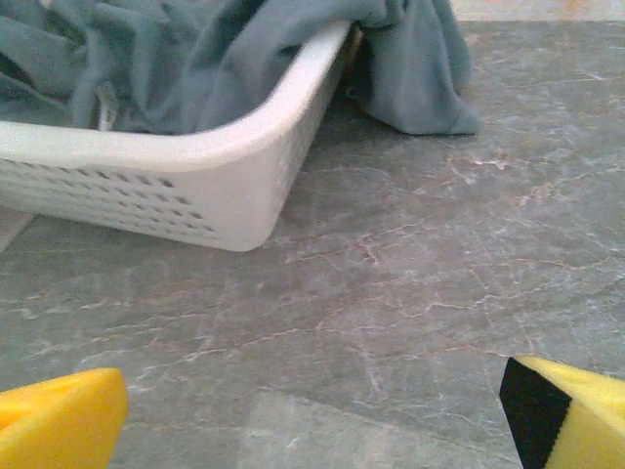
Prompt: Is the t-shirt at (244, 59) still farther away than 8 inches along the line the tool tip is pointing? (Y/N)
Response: N

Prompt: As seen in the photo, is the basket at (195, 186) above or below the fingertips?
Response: above

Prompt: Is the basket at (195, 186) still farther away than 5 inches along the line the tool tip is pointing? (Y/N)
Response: N

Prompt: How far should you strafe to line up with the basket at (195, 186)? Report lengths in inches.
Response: left: 2 inches

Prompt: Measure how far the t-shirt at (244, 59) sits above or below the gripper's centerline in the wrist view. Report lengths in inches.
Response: up: 3 inches

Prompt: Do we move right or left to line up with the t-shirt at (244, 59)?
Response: left

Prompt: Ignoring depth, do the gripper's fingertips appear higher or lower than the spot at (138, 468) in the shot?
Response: higher

